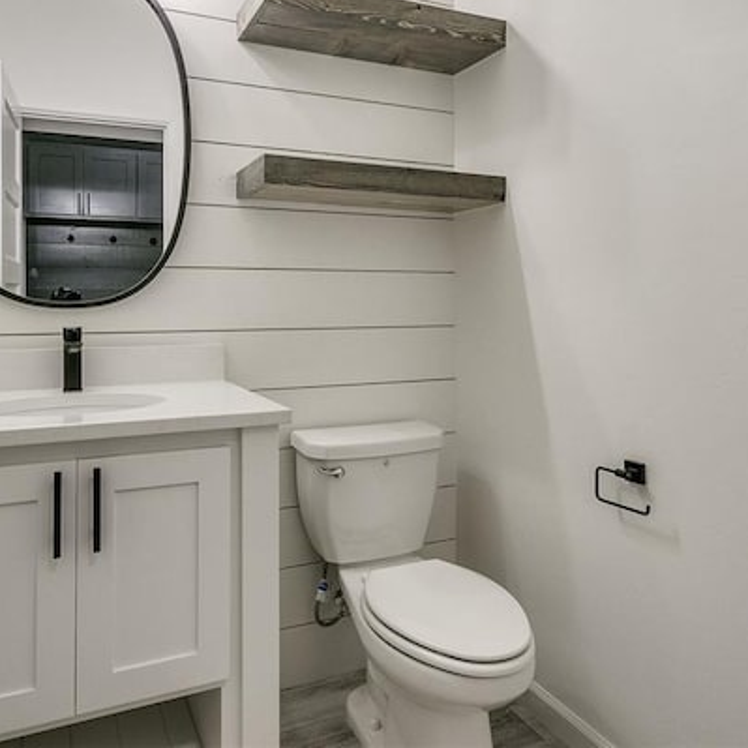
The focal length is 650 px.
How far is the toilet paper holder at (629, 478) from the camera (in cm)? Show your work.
Edge pixels: (593, 488), (647, 488)
Real size ~ 12.4 cm
Size in the image = 647 - 593 = 54 px
Distance from the camera = focal length * real size / size in the image = 650 * 12.4 / 54 = 149.3 cm
